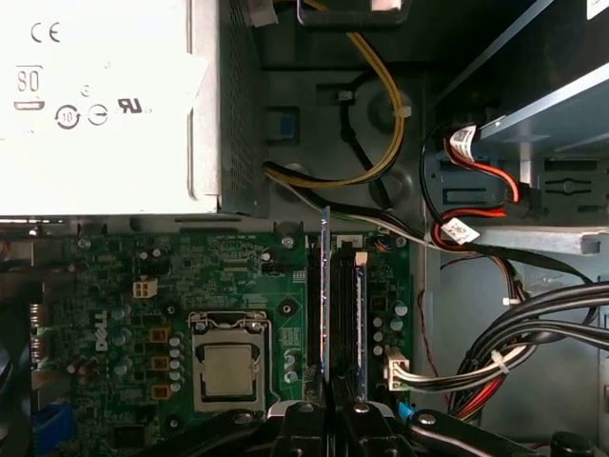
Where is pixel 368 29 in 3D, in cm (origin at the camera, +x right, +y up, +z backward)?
(1.9, 5.8, -10.7)

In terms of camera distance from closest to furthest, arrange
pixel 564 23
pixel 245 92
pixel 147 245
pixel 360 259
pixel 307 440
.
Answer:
pixel 307 440 < pixel 564 23 < pixel 245 92 < pixel 360 259 < pixel 147 245

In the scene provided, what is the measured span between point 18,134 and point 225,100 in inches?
2.23

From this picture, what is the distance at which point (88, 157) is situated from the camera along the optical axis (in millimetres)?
102

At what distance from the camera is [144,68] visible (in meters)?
0.101

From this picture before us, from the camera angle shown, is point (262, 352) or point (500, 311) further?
point (500, 311)

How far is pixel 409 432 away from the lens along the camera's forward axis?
96mm

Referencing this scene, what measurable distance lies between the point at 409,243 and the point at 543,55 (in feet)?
0.466

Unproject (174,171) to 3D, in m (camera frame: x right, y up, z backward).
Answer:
(-0.035, 0.017, -0.102)

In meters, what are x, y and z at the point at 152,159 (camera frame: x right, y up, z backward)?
(-0.041, 0.020, -0.102)

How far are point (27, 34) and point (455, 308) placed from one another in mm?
265

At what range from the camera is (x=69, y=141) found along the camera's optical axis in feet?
0.334

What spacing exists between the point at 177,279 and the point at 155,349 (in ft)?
0.159

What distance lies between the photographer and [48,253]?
230 mm

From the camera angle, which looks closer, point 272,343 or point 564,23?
point 564,23

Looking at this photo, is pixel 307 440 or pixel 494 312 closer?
pixel 307 440

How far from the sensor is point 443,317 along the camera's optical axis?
10.36 inches

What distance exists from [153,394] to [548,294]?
0.239 m

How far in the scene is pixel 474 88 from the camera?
7.57 inches

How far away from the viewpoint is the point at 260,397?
9.57 inches

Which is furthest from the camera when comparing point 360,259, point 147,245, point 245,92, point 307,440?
point 147,245

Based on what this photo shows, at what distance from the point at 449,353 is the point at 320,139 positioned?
174 mm

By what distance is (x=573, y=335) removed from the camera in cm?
17.2
